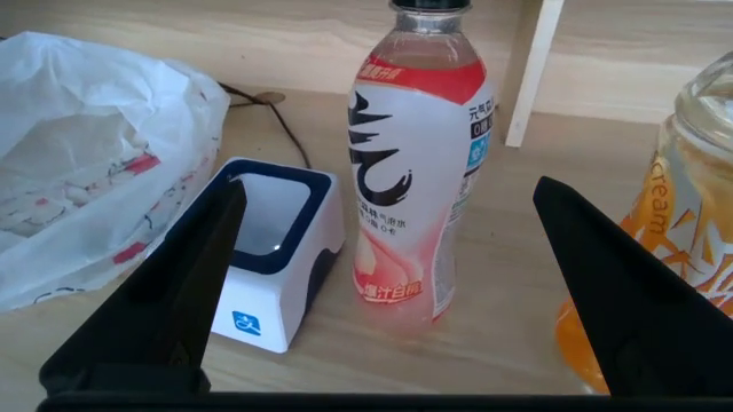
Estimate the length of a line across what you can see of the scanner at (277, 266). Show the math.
True size ≈ 13.3 cm
Opposite edges: (276, 353), (279, 165)
Apparent size = √((279 - 276)² + (353 - 165)²) = 188 px
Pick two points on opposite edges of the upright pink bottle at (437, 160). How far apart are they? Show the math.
True size ≈ 6.0 cm
Opposite edges: (351, 160), (485, 160)
Apparent size = 485 - 351 = 134 px
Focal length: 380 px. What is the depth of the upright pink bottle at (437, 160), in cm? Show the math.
Depth = focal length × true size / apparent size = 380 × 6.0 / 134 = 17.0 cm
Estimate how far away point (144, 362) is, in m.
0.063
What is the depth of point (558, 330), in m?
0.228
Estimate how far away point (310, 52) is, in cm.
52.3
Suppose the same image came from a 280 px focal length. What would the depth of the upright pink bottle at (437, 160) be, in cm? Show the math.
Depth = focal length × true size / apparent size = 280 × 6.0 / 134 = 12.5 cm
